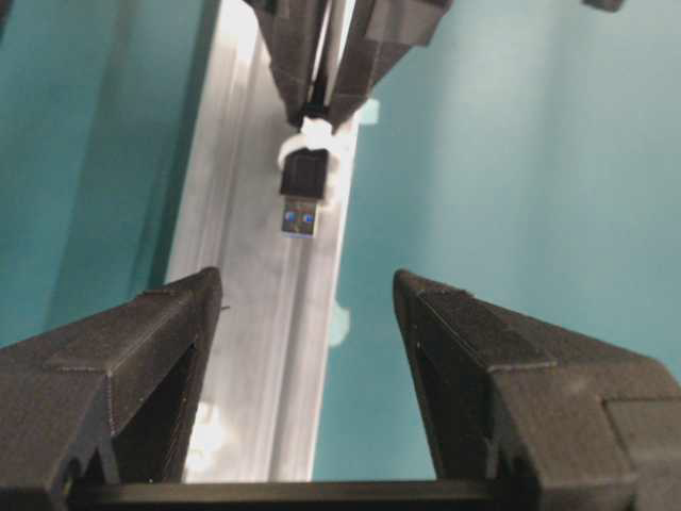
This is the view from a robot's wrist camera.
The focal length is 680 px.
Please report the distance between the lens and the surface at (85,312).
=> That's 249 mm.
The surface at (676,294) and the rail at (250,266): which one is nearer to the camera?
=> The rail at (250,266) is the nearer one.
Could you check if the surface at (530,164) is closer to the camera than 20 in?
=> Yes
